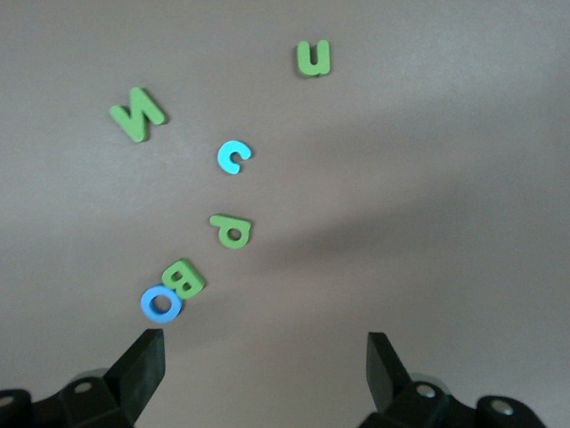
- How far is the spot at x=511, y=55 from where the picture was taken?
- 26.9 cm
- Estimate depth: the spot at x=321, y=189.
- 28.1 cm
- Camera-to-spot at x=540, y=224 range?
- 29.7 cm
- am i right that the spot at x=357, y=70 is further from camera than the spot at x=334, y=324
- no
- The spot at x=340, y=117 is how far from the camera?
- 27.1 cm
